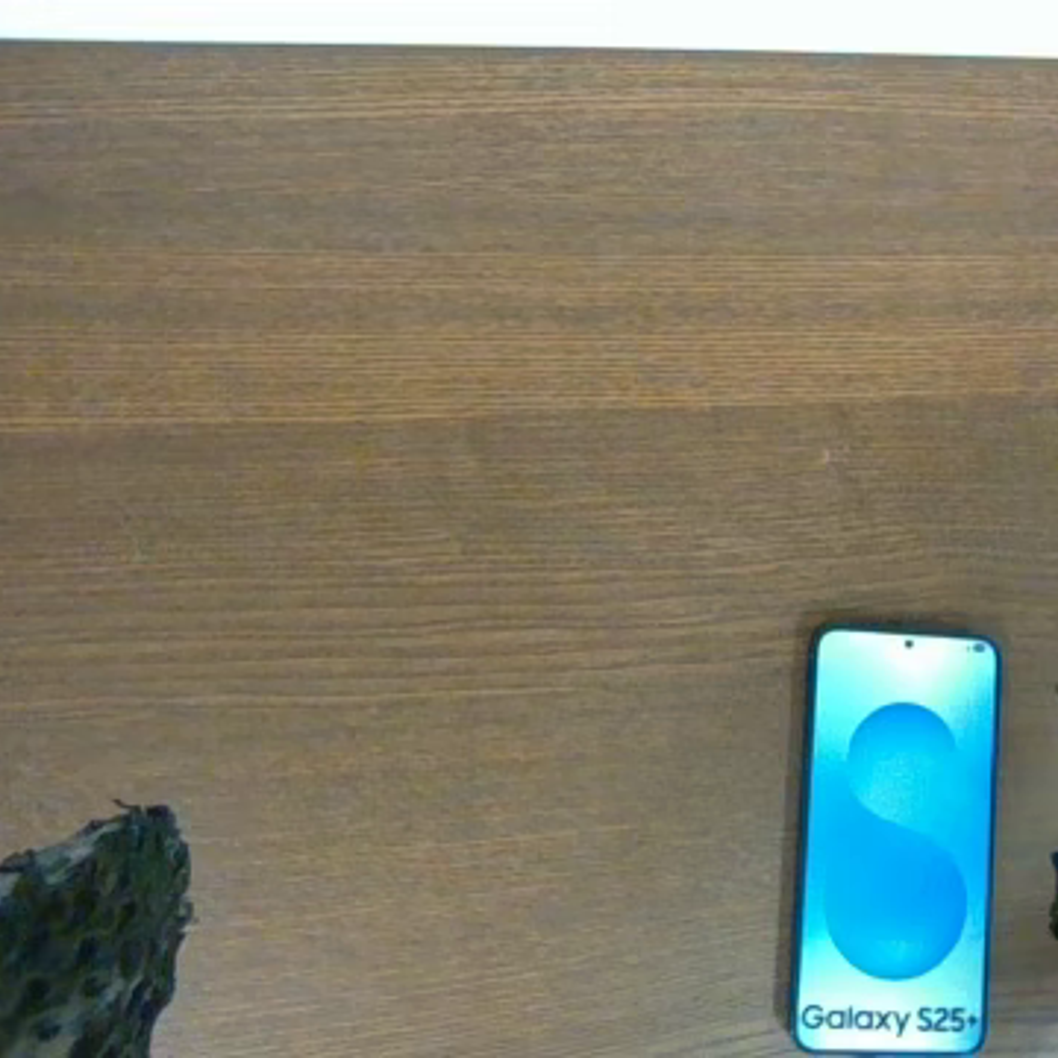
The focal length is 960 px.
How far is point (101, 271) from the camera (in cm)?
35.2
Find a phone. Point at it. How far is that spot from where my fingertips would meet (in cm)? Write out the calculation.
Where the fingertips would meet: at (629, 868), depth ≈ 9.5 cm
Phone: at (903, 680), depth ≈ 37.0 cm
Ahead = object depth - fingertip depth = 37.0 - 9.5 = 27.5 cm
Right of the fingertips ≈ 10.3 cm
Down from the fingertips ≈ 2.4 cm
Distance = sqrt(ahead^2 + right^2 + down^2) = sqrt(27.5^2 + 10.3^2 + 2.4^2) = 29.5 cm
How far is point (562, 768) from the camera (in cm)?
35.8
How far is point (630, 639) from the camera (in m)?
0.37
